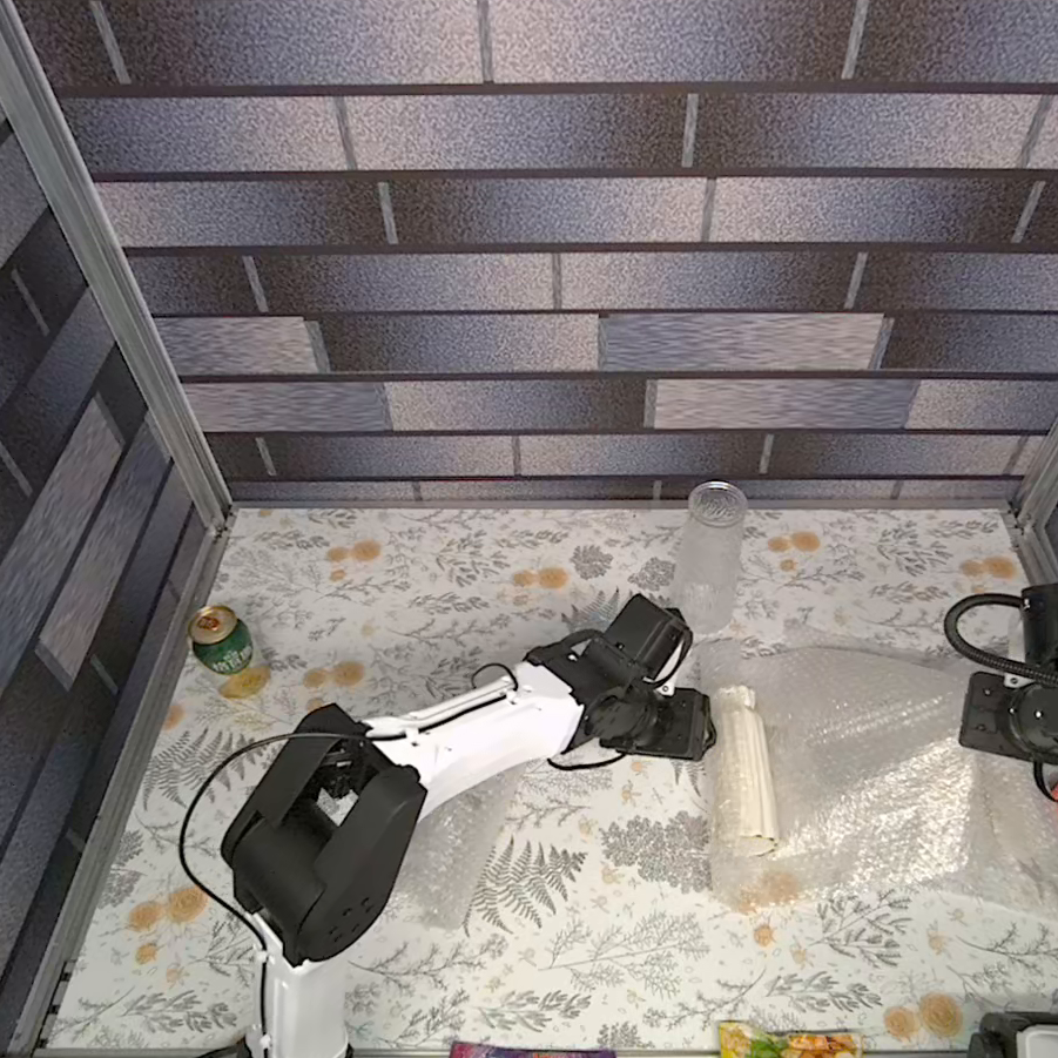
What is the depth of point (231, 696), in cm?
102.4
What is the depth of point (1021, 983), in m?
0.830
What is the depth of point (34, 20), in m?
0.791
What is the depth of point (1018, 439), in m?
1.198
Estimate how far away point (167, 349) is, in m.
1.069
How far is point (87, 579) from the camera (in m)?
0.953
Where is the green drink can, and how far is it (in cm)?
(222, 641), 95.4 cm
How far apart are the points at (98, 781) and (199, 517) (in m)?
0.417
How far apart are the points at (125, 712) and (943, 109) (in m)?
1.145
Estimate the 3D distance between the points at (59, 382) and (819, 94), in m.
0.845
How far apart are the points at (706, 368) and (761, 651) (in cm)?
37.3
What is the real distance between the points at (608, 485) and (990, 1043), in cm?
82.7
